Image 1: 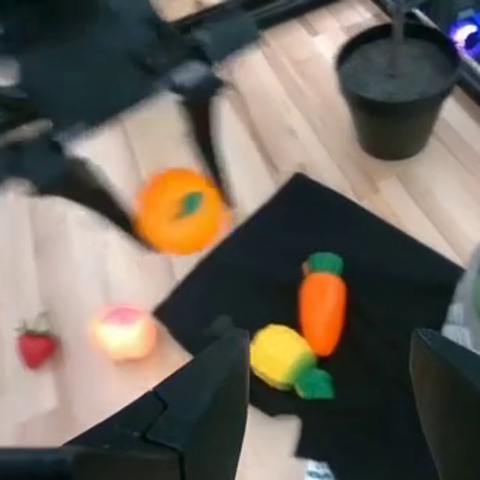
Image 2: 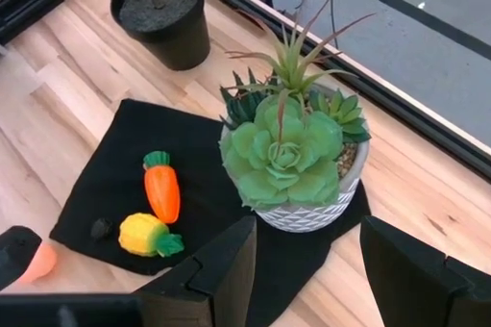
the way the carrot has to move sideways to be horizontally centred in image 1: left.
